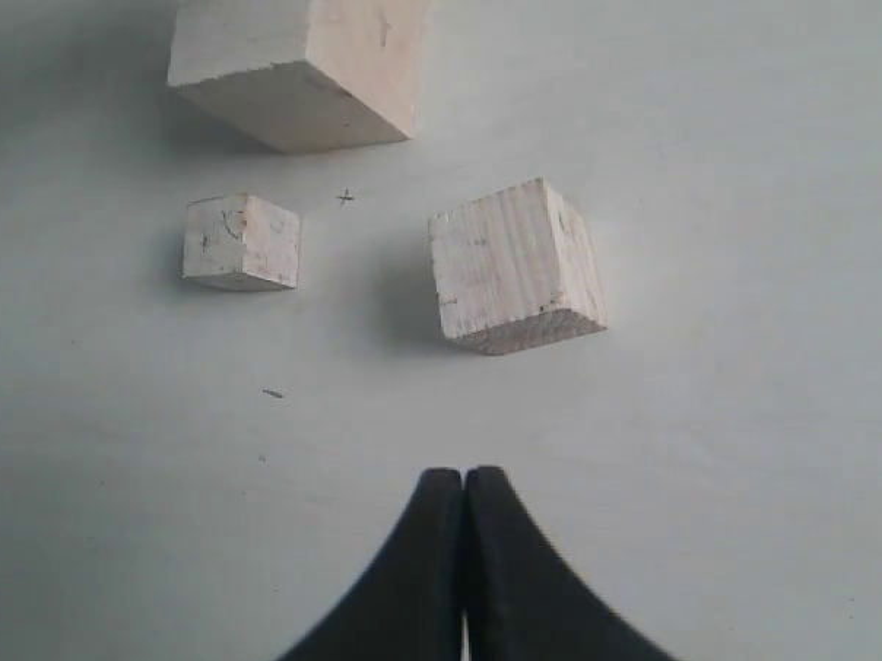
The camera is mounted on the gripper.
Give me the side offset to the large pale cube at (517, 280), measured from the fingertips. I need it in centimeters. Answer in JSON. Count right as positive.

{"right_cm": 2.3}

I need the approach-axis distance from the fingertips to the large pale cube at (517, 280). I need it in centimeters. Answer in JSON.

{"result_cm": 14.7}

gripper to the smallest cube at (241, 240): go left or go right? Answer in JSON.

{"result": "left"}

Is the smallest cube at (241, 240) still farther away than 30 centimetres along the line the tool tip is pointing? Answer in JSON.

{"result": false}

